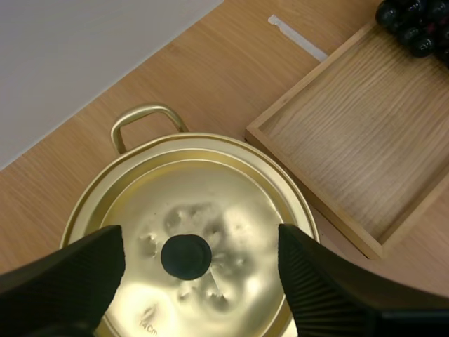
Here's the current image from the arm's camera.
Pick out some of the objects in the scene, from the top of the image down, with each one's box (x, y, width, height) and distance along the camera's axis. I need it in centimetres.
1. wooden tray: [246, 24, 203, 234], 26.4 cm
2. gold metal pot: [61, 104, 258, 233], 18.9 cm

